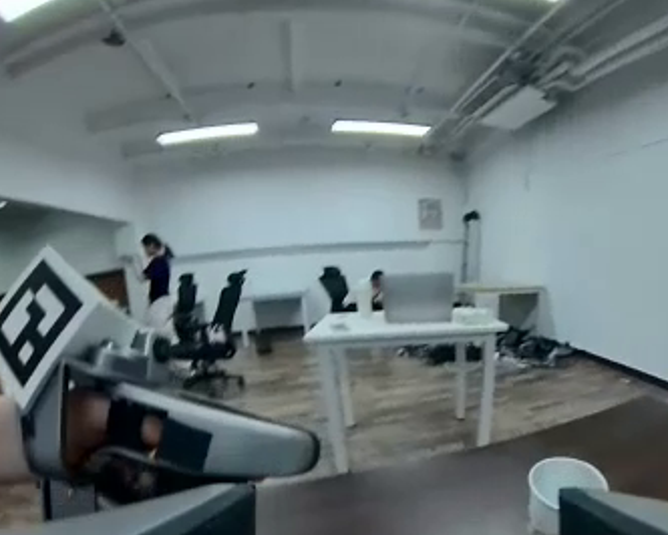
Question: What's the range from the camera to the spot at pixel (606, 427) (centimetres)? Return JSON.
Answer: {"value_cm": 32.2}

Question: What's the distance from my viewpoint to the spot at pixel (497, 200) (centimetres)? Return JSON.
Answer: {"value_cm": 414.1}

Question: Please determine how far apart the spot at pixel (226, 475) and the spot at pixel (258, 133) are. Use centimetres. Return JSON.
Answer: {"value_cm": 512.7}

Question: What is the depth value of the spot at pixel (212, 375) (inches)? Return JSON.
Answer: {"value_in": 105.5}

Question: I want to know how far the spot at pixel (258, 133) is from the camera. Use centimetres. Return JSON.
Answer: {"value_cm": 465.3}

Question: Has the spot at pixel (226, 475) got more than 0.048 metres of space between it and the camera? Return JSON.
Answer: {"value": true}

